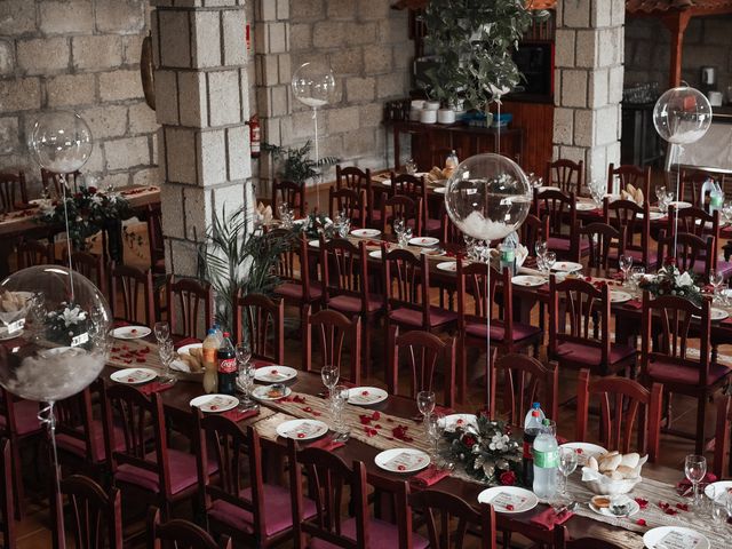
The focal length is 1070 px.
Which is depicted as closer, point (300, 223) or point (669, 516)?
point (669, 516)

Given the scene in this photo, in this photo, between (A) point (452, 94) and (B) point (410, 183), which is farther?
(B) point (410, 183)

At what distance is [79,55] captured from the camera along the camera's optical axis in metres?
11.7

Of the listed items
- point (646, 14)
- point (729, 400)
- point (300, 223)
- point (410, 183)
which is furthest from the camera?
point (646, 14)

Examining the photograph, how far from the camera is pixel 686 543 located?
3.96m

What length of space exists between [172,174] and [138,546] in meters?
3.29

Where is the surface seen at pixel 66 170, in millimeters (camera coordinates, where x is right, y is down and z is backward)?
(-2427, -840, -8656)

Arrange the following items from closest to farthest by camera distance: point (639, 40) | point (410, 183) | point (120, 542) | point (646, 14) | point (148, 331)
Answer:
1. point (120, 542)
2. point (148, 331)
3. point (410, 183)
4. point (646, 14)
5. point (639, 40)

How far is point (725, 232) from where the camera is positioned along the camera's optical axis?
884 cm

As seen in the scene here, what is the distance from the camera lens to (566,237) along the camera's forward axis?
9.77 meters

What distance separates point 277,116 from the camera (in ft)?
44.9

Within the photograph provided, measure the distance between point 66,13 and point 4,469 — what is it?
8.30 metres

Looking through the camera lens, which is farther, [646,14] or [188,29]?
[646,14]

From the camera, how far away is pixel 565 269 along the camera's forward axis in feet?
25.6

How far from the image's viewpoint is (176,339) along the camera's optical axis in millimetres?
6586

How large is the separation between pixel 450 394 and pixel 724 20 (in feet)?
39.2

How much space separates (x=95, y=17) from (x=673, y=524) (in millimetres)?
9449

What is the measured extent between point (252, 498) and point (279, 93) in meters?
9.56

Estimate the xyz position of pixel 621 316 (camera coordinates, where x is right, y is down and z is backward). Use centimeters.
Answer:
(166, 27, -694)

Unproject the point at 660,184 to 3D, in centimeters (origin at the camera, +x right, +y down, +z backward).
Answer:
(407, -124, -1476)

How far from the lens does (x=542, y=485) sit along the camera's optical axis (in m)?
4.36

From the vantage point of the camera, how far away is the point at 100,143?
12070mm

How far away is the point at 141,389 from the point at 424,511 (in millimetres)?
2248
